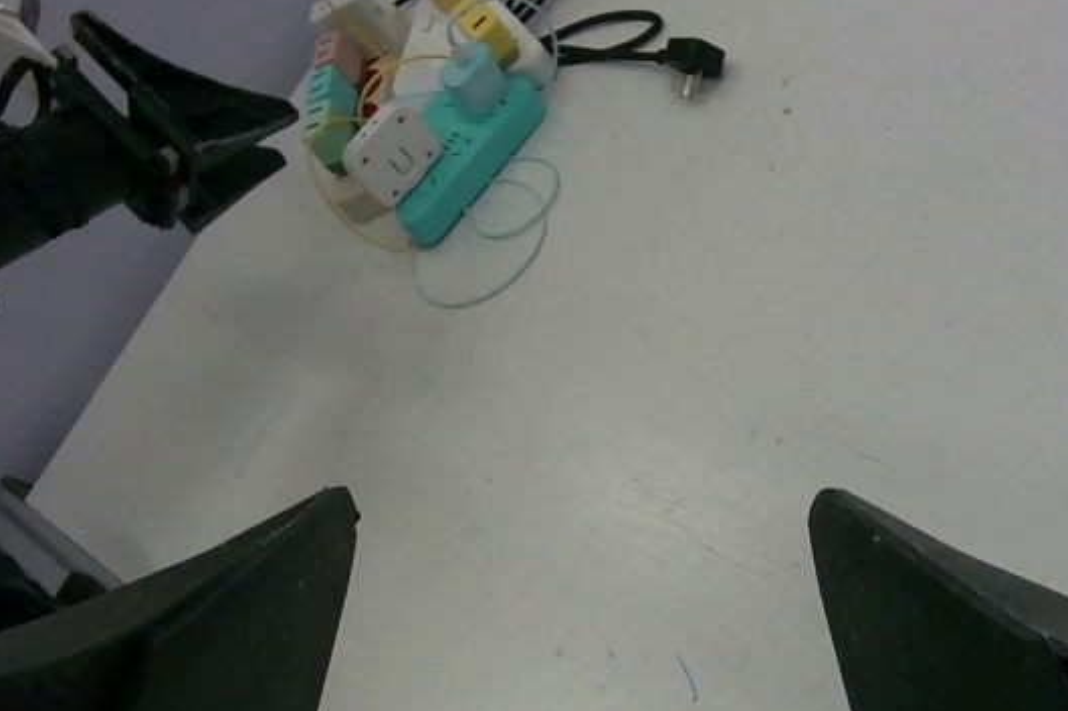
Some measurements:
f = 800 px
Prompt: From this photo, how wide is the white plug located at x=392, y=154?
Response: 6.7 cm

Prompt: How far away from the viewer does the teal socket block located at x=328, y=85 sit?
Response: 65.6 cm

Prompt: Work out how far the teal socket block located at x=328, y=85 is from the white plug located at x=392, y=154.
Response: 14.1 cm

